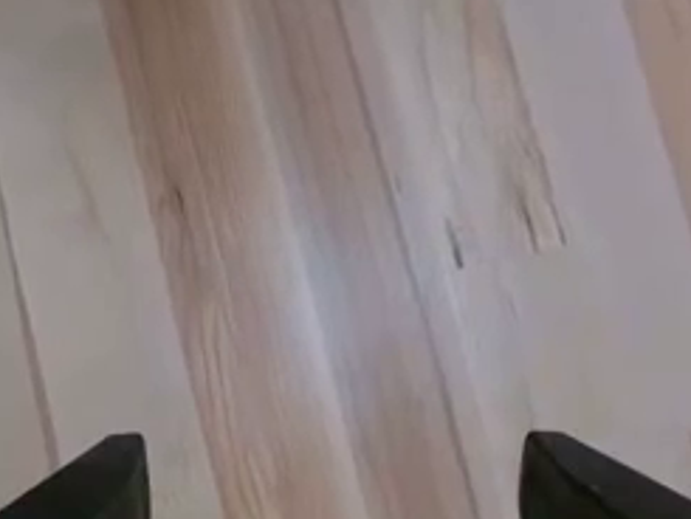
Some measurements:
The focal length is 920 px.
The spot at pixel (478, 390) is at a depth of 11.7in.
Looking through the camera, the spot at pixel (447, 204) is about 12.1in away.
The distance from the camera to the spot at pixel (229, 35) is 11.9in.
Between the spot at pixel (447, 204) and the spot at pixel (294, 325), the distance is 2.5in.
The vector from the spot at pixel (4, 55) to the spot at pixel (478, 390) has a length of 7.3in.
